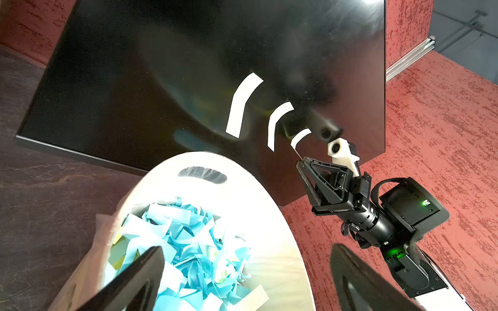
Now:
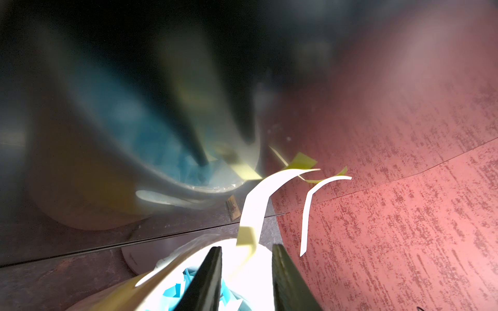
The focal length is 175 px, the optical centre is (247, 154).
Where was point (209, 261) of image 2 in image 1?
on the gripper
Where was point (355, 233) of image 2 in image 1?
hidden
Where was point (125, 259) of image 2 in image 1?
hidden
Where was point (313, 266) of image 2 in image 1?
[319, 273]
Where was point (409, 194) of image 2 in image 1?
hidden
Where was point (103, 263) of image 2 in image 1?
hidden
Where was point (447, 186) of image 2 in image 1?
[426, 177]
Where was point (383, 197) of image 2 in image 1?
hidden
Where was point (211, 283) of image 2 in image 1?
on the gripper
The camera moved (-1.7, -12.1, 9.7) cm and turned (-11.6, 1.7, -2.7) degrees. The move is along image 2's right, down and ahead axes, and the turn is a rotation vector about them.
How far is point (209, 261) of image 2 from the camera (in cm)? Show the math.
Match in image 1: it moves with the camera, so can't triangulate
Estimated depth ≈ 7.9 cm
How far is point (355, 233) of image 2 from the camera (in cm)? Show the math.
Match in image 1: hidden, so can't triangulate
Estimated depth ≈ 69.3 cm
